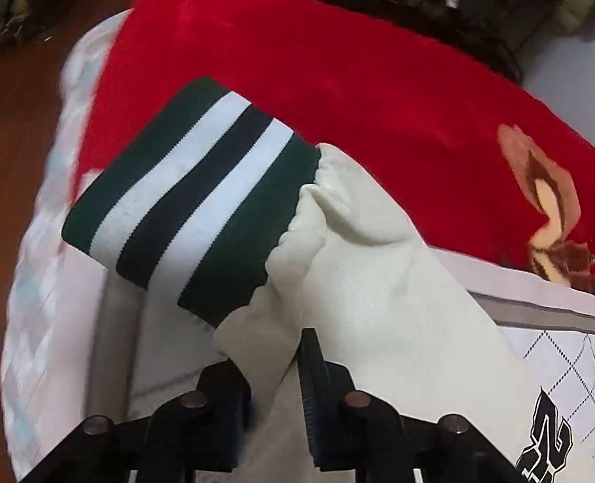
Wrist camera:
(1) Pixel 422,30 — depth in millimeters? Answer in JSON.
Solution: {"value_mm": 1046}
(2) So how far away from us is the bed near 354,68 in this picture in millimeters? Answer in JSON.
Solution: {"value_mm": 168}
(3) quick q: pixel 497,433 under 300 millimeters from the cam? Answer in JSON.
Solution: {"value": true}
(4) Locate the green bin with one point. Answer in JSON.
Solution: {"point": null}
